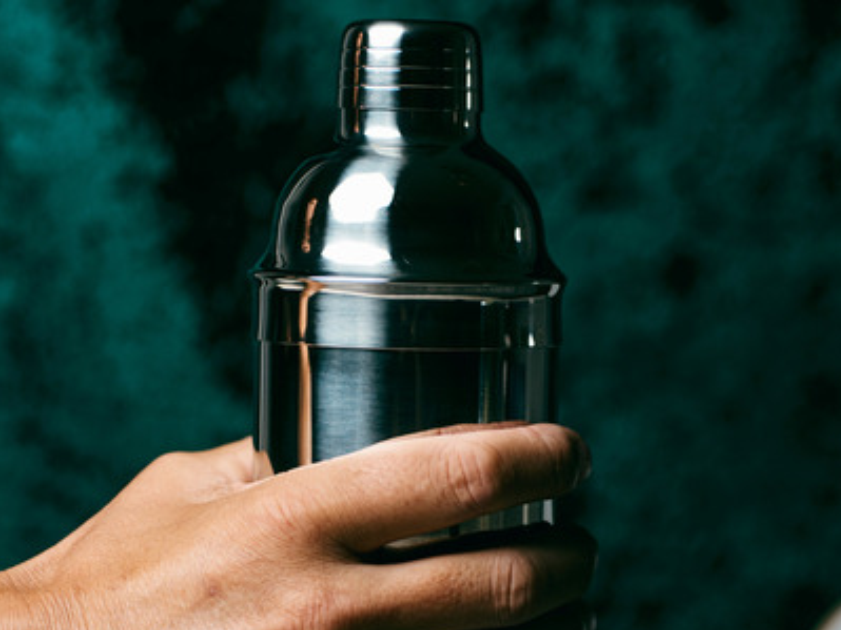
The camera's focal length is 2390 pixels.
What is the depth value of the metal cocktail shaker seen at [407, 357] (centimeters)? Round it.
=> 59 cm
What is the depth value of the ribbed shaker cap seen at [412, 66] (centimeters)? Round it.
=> 61 cm
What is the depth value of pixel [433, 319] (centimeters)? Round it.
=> 59 cm
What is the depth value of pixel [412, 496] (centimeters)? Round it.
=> 57 cm
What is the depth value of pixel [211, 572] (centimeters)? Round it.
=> 58 cm
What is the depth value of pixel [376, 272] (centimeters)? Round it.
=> 59 cm
